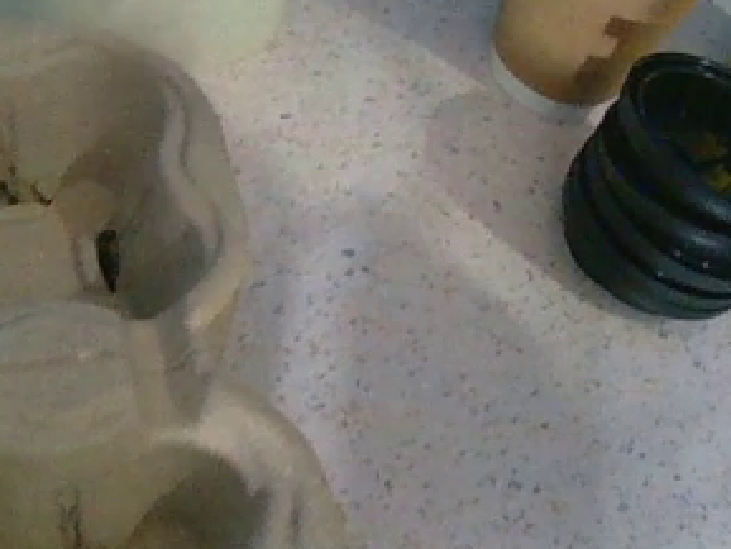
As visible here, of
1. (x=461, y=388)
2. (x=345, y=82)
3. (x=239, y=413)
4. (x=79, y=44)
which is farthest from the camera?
(x=345, y=82)

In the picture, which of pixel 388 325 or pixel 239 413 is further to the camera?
pixel 388 325

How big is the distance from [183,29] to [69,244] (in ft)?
0.39

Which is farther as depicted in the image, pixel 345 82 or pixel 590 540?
pixel 345 82

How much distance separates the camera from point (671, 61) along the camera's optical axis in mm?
380

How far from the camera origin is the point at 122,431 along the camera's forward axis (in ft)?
0.72

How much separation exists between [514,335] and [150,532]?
169mm

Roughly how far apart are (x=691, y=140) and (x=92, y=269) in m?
0.24

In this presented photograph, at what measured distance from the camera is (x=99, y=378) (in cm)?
22.0

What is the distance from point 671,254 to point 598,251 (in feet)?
0.09

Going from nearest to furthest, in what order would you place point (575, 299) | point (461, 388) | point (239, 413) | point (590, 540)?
point (239, 413), point (590, 540), point (461, 388), point (575, 299)

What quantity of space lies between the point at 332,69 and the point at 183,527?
0.24 meters

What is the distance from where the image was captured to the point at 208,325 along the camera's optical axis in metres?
0.24

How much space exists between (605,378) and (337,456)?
111mm

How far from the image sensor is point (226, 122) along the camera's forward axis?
394 mm

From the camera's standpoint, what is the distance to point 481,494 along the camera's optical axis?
32.3 centimetres

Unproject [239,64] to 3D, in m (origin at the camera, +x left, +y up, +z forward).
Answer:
(0.051, 0.085, 0.415)

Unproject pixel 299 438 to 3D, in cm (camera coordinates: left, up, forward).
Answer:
(1.4, -3.7, 22.3)

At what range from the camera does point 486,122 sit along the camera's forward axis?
43.3 cm

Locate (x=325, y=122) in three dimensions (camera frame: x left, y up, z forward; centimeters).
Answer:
(1.6, 6.1, 40.7)

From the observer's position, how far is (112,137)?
0.29m

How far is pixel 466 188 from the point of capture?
1.330 ft

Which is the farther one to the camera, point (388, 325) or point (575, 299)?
point (575, 299)
